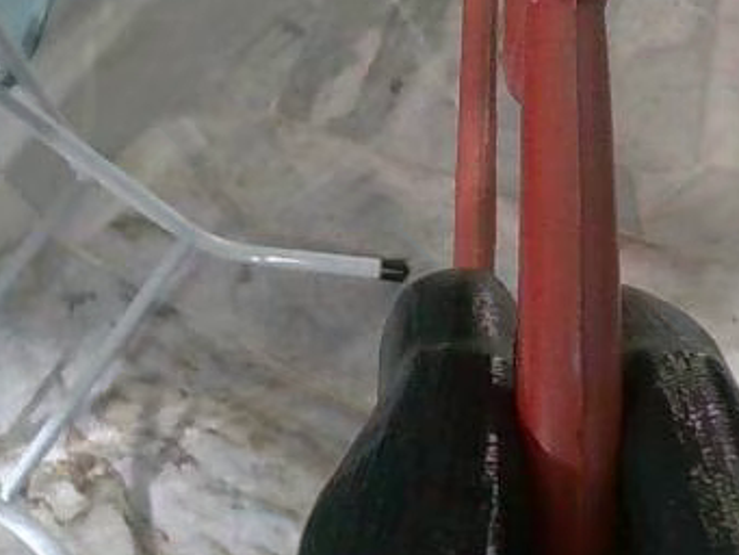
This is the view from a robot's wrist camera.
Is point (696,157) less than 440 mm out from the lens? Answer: no
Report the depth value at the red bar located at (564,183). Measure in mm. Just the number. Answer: 72
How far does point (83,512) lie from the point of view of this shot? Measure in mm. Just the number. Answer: 1063
